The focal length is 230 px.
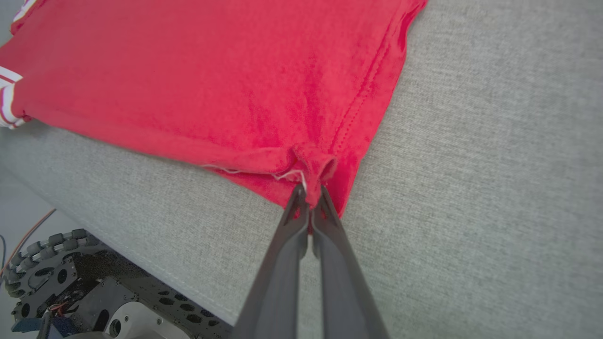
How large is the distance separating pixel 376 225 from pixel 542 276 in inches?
2.94

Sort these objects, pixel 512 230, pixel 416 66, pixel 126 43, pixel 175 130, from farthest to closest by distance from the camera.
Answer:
1. pixel 126 43
2. pixel 175 130
3. pixel 416 66
4. pixel 512 230

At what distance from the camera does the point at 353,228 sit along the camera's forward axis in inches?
4.78

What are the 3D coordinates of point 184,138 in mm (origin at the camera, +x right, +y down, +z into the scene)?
(-74, -20, 148)

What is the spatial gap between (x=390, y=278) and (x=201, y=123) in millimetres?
140

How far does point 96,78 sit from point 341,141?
0.679ft

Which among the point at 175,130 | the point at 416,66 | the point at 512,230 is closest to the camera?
the point at 512,230

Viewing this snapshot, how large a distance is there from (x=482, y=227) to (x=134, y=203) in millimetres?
215

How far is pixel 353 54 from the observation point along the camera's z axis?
0.127m

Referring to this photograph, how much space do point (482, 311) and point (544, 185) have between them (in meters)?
0.065

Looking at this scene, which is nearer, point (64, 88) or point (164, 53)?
point (164, 53)

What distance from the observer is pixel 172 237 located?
15.2cm

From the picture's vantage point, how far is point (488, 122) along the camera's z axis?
11.2 centimetres

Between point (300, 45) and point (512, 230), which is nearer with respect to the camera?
point (512, 230)

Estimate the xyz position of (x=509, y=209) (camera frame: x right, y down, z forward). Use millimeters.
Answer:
(98, 19, 104)

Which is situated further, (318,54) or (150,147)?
(150,147)

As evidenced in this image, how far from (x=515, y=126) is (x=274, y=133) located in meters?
0.122

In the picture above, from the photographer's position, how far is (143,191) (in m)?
0.164

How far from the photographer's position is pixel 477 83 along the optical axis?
11.7 centimetres

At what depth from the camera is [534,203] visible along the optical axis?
10.2 centimetres

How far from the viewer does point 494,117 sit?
11.2 cm

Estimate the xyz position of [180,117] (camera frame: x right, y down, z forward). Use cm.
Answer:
(-7.9, -3.4, 15.2)

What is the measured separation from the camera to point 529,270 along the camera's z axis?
0.322ft
